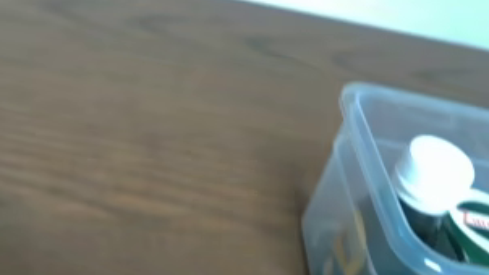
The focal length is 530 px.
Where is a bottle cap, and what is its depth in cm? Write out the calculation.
Pixel: (434, 173)
Edges: (401, 155), (463, 196)
Span in pixels = sqrt((463 - 401)^2 + (196 - 155)^2) = 74 px
True span: about 3.0 cm
Distance from the camera = focal length * true span / span in pixels = 530 * 3.0 / 74 = 21.5 cm
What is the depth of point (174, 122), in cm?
39.5
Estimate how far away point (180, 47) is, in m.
0.48
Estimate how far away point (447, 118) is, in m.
0.30
